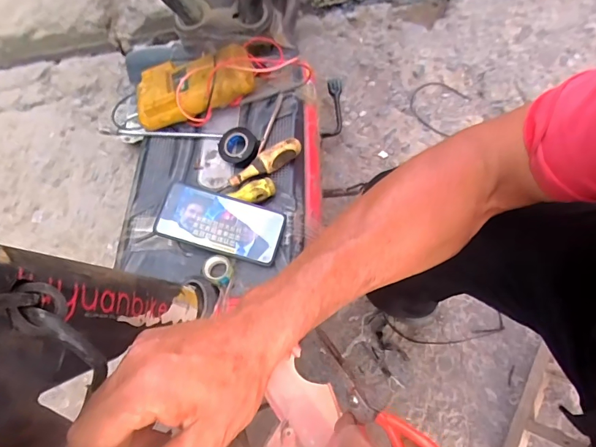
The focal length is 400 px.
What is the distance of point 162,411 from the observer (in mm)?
235

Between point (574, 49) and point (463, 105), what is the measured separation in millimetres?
364

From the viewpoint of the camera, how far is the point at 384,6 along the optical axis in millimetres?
1275

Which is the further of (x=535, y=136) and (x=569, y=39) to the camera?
(x=569, y=39)

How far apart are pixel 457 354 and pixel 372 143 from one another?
55.5cm

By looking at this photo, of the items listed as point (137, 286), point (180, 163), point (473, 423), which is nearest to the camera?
point (137, 286)

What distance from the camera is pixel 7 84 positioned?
1.284m

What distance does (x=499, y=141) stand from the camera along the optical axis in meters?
0.305

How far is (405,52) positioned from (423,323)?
0.784 m

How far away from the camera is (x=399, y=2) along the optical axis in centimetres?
129.5

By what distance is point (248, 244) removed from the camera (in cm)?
54.0

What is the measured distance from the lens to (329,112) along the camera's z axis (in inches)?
42.85

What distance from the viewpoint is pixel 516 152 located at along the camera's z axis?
29.9 centimetres

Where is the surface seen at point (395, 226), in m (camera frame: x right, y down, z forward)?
(0.080, 0.003, 0.321)

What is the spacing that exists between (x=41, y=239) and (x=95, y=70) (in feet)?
1.810

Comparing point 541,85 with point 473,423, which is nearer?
point 473,423

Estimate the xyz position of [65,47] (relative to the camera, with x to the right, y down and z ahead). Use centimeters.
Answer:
(-78.7, -60.0, 143.9)

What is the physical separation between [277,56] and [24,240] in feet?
2.671

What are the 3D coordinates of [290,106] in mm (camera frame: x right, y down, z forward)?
(-12, -193, 664)

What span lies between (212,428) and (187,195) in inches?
14.18

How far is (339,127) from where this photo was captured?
3.377 ft

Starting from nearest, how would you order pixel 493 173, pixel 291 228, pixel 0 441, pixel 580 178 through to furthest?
1. pixel 0 441
2. pixel 580 178
3. pixel 493 173
4. pixel 291 228

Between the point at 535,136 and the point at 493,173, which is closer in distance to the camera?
the point at 535,136
